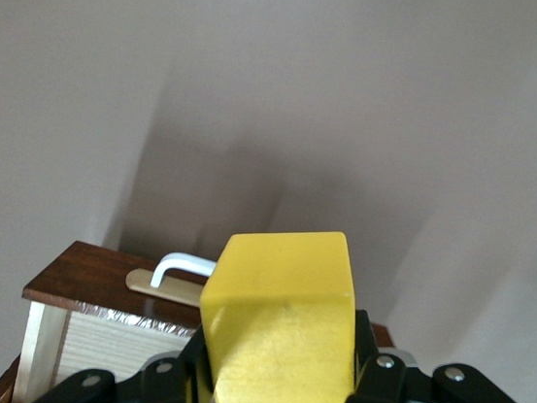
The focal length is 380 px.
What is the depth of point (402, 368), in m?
0.111
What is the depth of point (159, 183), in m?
0.435
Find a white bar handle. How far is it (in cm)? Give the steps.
Pixel: (184, 262)
Edges: (154, 272), (209, 260)
Size in the image = √((209 − 154)² + (272 − 260)²) = 56 px
Real size ≈ 4.5 cm
Distance from the camera = focal length × real size ÷ size in the image = 380 × 4.5 ÷ 56 = 30.5 cm
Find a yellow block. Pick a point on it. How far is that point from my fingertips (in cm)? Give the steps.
Where the fingertips would meet: at (286, 328), depth ≈ 16.4 cm
Yellow block: at (277, 297), depth ≈ 11.4 cm
Ahead = object depth − fingertip depth = 11.4 − 16.4 = -5.0 cm
Right of the fingertips ≈ 0.0 cm
Down from the fingertips ≈ -2.8 cm
Straight-line distance = √(ahead² + right² + down²) = √((-5.0)² + 0.0² + (-2.8)²) = 5.7 cm
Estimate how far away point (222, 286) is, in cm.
11.8
